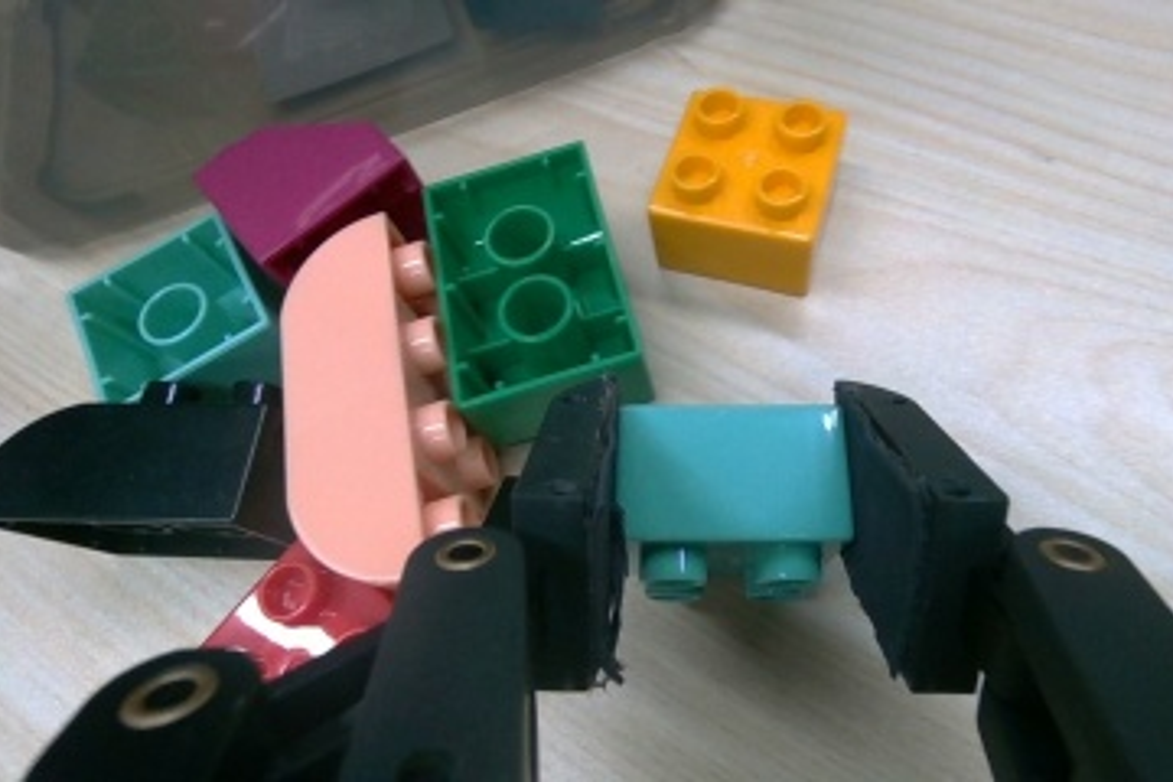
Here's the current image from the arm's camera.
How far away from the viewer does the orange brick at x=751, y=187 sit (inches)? 5.2 inches
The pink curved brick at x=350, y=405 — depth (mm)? 107 millimeters
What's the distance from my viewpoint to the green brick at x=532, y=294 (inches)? 4.3 inches
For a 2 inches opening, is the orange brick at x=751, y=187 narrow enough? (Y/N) Y
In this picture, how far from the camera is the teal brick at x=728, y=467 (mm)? 89 millimeters
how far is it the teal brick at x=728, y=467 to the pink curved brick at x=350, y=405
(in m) 0.059 meters
